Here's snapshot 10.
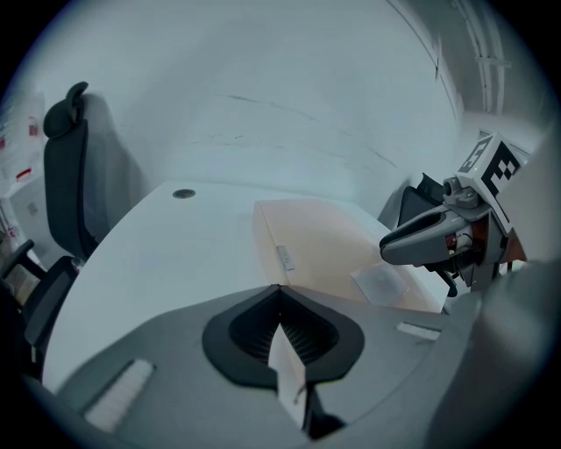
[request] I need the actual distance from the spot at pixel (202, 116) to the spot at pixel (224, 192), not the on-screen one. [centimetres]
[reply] 28.3 centimeters
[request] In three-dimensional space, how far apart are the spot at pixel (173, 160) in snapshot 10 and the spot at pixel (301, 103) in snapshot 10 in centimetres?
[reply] 52.4 centimeters or so.
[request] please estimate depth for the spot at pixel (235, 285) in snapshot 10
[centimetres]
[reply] 18.2 centimeters from the camera.
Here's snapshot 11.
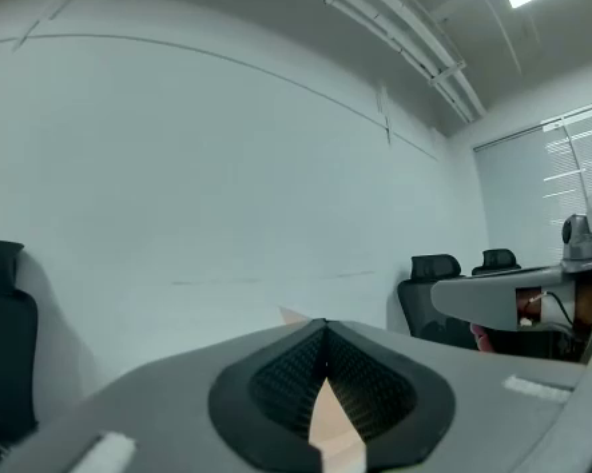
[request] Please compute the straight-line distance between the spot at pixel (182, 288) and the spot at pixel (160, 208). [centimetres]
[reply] roughly 31.4 centimeters
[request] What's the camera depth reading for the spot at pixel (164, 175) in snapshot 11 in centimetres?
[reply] Looks like 72.8 centimeters.
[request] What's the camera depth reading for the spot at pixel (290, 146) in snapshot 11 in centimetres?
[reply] I'd say 100.2 centimeters.
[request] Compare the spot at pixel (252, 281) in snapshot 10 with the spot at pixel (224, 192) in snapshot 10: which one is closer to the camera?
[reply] the spot at pixel (252, 281) in snapshot 10
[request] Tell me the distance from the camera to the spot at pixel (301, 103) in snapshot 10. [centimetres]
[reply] The camera is 39.7 centimeters from the spot at pixel (301, 103) in snapshot 10.
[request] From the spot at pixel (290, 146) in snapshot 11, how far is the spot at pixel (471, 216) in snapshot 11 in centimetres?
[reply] About 240.3 centimeters apart.
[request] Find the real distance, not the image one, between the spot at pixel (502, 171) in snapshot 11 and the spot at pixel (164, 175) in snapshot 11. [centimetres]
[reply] They're about 308.5 centimeters apart.
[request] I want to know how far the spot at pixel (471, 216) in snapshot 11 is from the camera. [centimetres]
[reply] I'd estimate 193.9 centimeters.
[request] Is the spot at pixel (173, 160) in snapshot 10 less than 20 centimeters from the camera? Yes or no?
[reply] No.
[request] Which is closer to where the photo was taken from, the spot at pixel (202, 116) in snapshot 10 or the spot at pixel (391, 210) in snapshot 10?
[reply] It looks like the spot at pixel (202, 116) in snapshot 10 is nearer.
